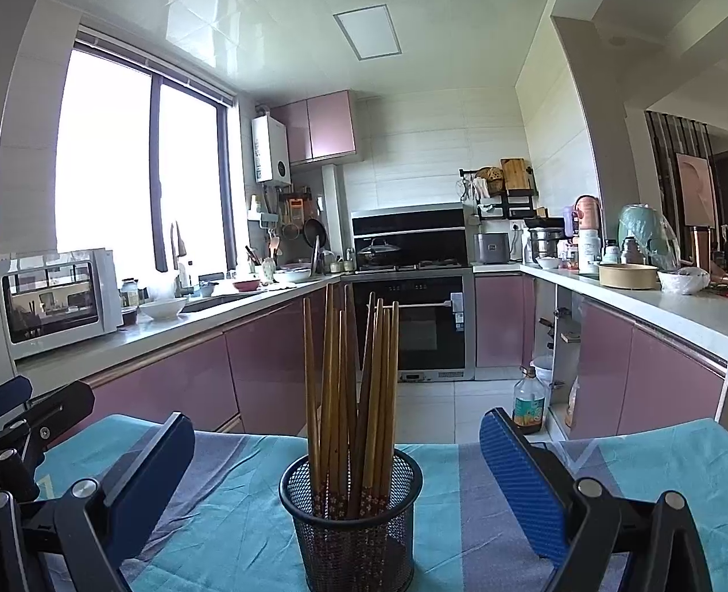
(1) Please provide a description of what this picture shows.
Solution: The picture shows a black mesh holder filled with wooden chopsticks on a blue and grey cloth between two gripper jaws, with a kitchen with pinkish-purple cabinets in the background.
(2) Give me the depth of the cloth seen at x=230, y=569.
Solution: about 20 centimeters
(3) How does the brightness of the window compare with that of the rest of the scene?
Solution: The window is overexposed and appears almost entirely white, while the rest of the scene is moderately lit.
